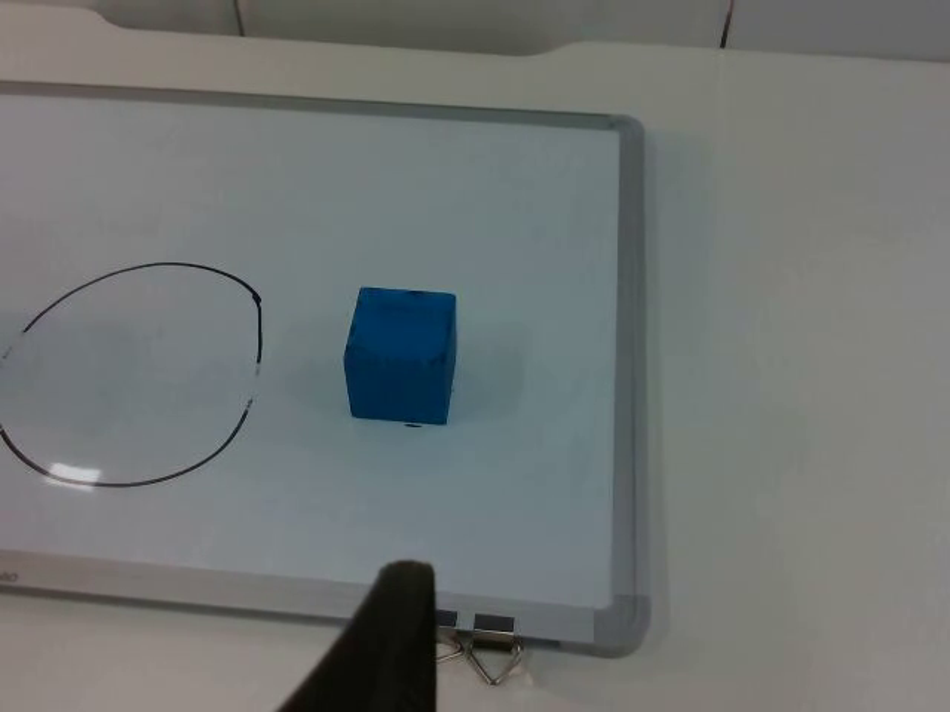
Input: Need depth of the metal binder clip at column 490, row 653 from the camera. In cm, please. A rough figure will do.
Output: approx. 39 cm
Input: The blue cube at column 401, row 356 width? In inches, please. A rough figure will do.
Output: approx. 2 in
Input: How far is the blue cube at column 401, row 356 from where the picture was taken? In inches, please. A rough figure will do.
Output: approx. 17 in
